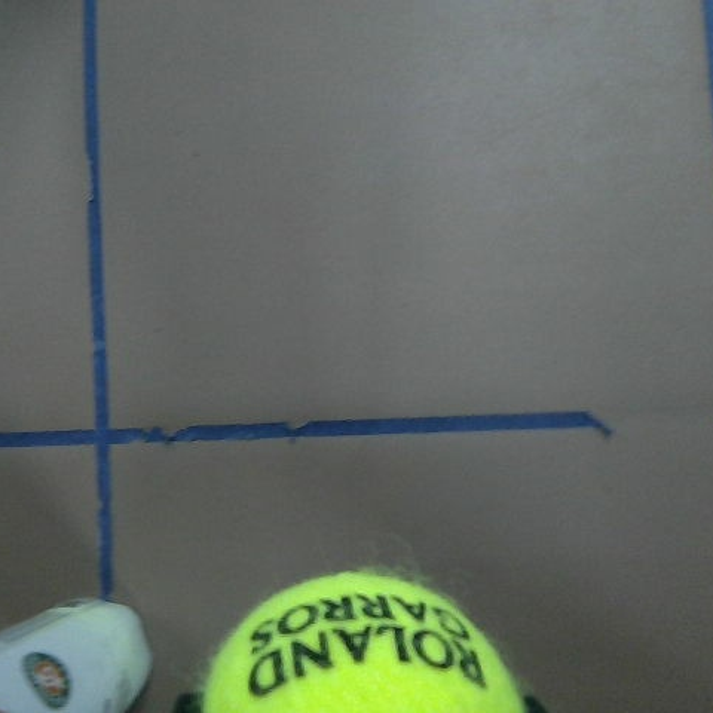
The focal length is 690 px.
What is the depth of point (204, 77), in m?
0.464
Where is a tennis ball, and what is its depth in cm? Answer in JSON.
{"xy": [346, 642], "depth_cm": 12.8}
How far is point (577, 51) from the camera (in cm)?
42.3
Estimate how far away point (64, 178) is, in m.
0.476
